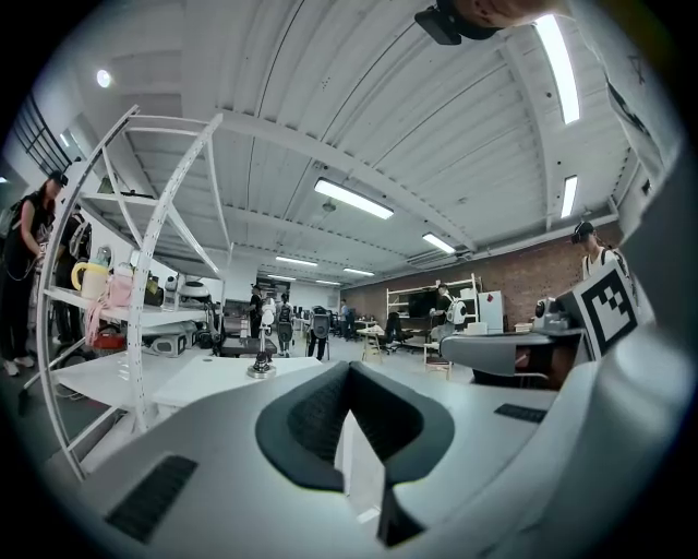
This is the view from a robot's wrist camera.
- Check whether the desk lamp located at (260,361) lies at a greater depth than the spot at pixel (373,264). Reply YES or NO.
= NO.
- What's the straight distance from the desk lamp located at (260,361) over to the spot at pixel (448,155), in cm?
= 259.3
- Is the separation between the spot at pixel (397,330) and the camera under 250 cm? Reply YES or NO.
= NO.
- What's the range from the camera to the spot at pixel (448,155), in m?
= 1.498
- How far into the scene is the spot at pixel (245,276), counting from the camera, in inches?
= 192.4
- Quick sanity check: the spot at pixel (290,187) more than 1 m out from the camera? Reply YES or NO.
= YES.
